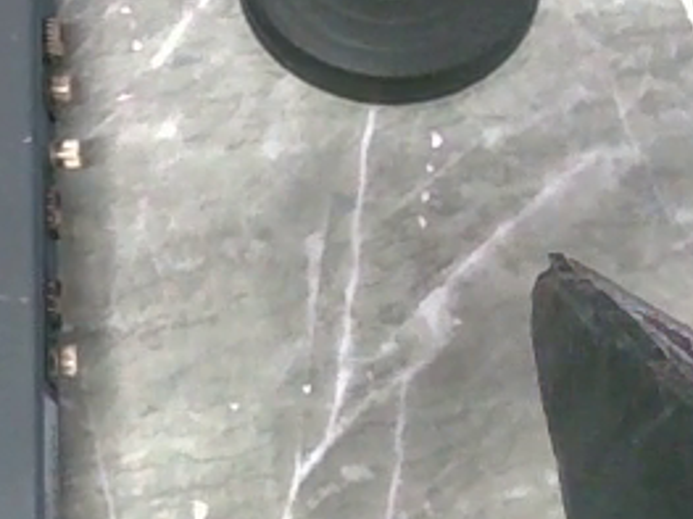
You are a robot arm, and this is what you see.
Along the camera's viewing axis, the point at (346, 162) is 38.7 cm out.
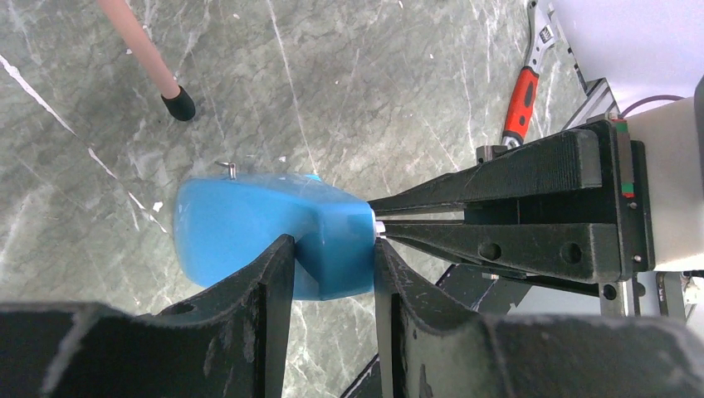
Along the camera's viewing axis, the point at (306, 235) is 14.4 cm out.
